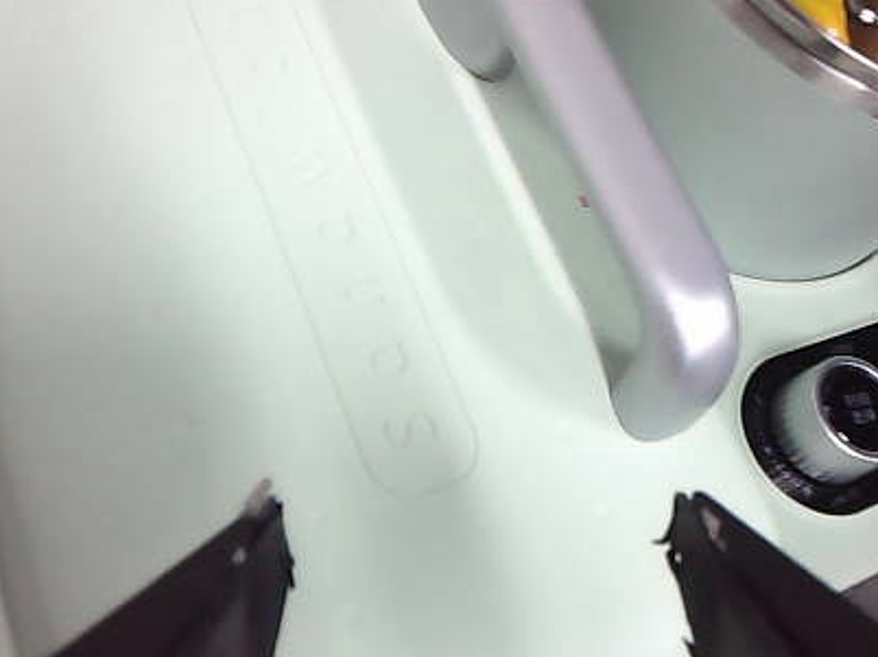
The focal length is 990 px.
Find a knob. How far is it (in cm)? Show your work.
Position in the image: (839, 415)
Edges: (813, 368), (868, 472)
Size in pixels = √((868 − 813)² + (472 − 368)²) = 118 px
True size ≈ 3.2 cm
Depth = focal length × true size / size in pixels = 990 × 3.2 / 118 = 26.8 cm
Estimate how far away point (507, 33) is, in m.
0.238
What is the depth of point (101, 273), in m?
0.217
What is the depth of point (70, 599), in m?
0.187
